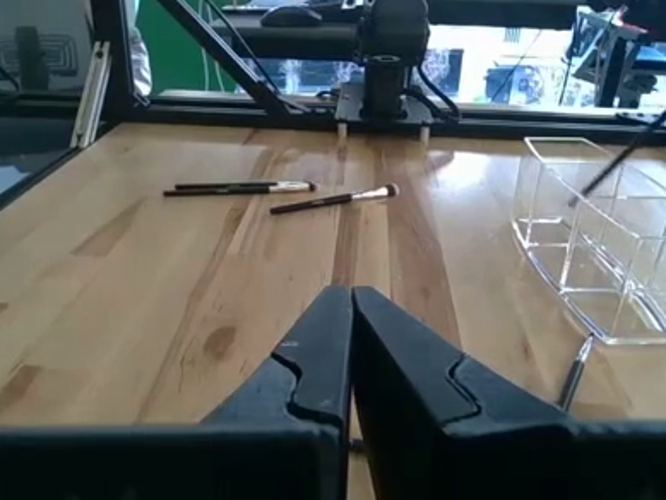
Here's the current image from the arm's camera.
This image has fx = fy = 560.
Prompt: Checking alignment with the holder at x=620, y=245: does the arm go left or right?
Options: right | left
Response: right

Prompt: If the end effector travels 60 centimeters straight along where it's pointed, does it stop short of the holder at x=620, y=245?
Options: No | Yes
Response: No

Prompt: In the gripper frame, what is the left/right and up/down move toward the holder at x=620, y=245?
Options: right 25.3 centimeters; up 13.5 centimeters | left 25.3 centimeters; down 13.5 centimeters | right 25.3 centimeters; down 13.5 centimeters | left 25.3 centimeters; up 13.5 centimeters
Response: right 25.3 centimeters; down 13.5 centimeters

